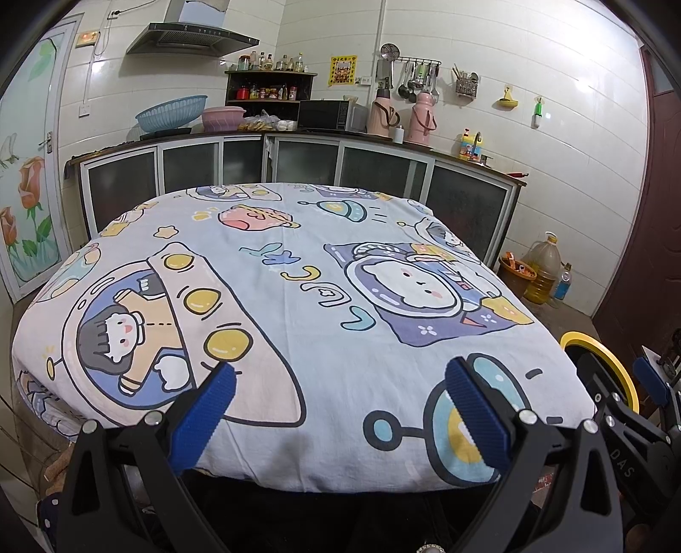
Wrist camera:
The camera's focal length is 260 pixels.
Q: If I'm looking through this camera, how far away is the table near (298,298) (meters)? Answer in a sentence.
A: It's about 0.3 m away.
